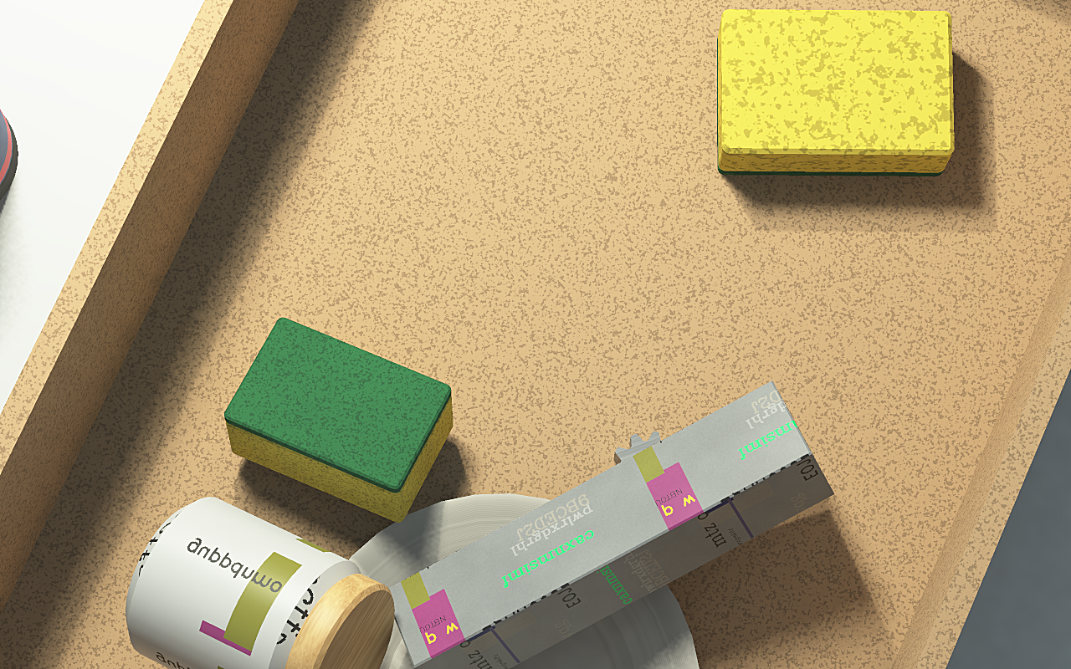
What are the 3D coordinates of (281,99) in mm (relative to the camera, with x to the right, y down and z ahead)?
(-119, -111, 1319)

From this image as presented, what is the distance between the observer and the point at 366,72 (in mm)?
1321

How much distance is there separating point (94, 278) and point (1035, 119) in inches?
17.60

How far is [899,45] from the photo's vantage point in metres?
1.280

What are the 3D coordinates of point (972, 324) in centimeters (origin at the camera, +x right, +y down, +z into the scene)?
(20.2, -0.5, 129.5)

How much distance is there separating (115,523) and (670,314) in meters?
0.272

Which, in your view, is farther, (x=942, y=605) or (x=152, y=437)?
(x=152, y=437)

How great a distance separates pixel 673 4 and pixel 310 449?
0.281 metres

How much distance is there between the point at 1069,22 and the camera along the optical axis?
4.346 feet

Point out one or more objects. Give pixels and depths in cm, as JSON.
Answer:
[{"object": "box", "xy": [612, 538], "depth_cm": 120.6}]

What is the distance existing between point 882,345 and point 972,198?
0.271 ft

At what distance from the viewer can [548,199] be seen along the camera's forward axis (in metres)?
1.309

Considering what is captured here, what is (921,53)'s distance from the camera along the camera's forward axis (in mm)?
1279

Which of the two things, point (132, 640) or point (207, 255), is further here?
point (207, 255)

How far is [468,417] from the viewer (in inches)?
50.70

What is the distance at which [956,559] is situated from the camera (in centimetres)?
117.4

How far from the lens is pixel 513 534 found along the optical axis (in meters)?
1.226
